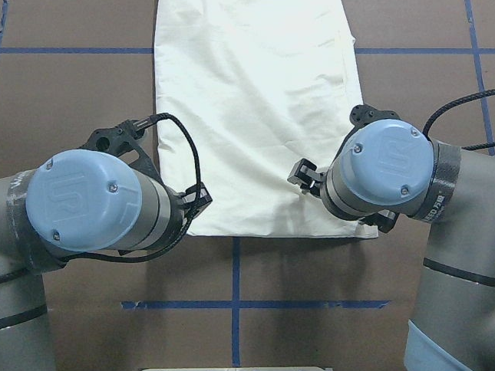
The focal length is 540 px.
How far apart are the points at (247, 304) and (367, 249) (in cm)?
19.2
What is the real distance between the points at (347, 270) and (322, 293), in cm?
5.1
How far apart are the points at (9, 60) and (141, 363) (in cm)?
52.4
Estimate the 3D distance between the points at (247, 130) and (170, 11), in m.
0.238
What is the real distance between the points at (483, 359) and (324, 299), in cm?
30.9
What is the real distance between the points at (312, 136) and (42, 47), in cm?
47.2
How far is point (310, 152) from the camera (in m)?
0.827
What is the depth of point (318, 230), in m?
0.782
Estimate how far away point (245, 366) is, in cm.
72.1
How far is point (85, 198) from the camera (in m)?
0.396
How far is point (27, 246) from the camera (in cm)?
42.1
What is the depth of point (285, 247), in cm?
78.8
